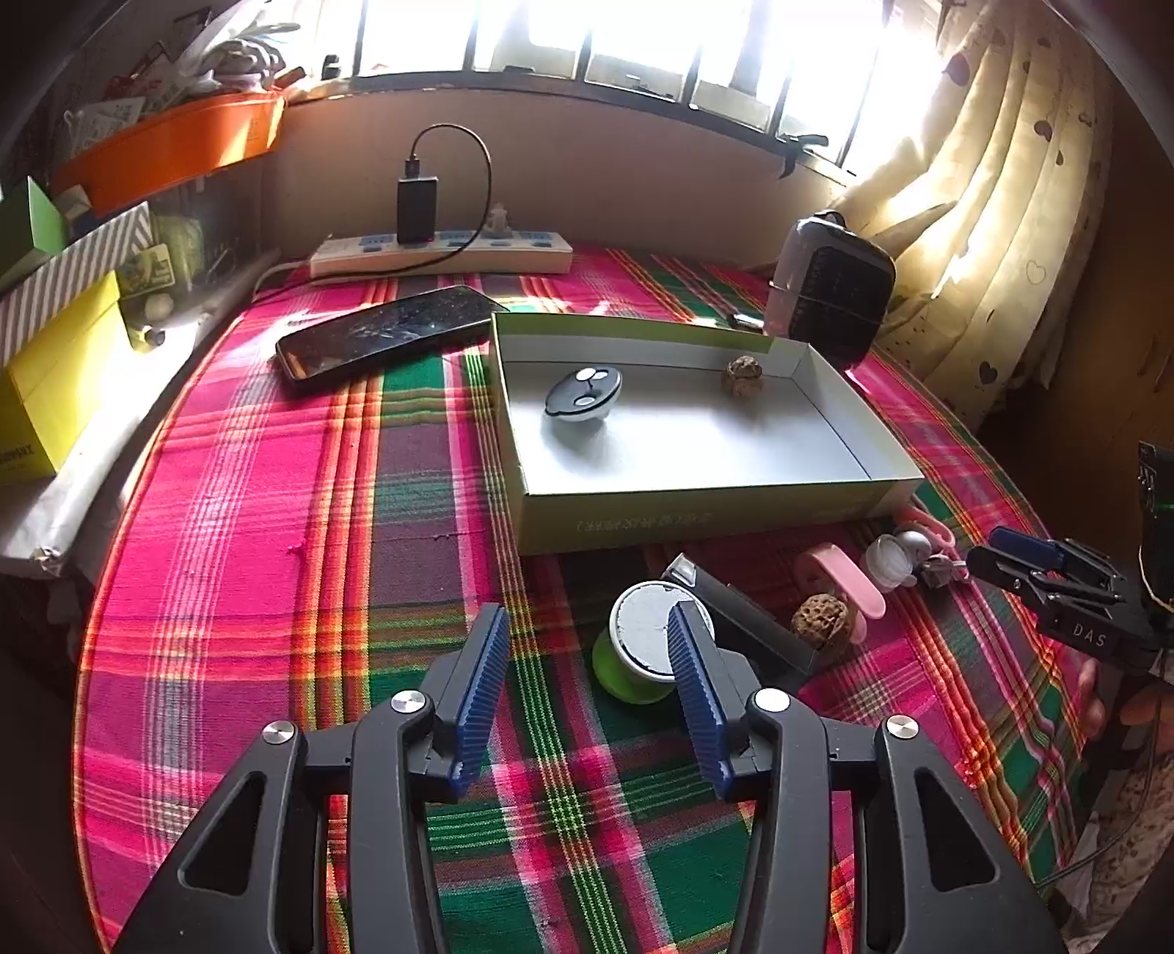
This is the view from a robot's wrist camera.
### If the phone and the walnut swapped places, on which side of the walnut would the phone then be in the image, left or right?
right

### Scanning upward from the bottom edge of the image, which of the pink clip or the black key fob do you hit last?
the black key fob

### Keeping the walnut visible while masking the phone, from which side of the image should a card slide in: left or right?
left

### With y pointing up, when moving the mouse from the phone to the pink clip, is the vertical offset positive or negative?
negative

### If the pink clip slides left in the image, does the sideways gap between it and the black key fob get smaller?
yes

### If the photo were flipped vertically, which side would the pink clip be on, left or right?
right

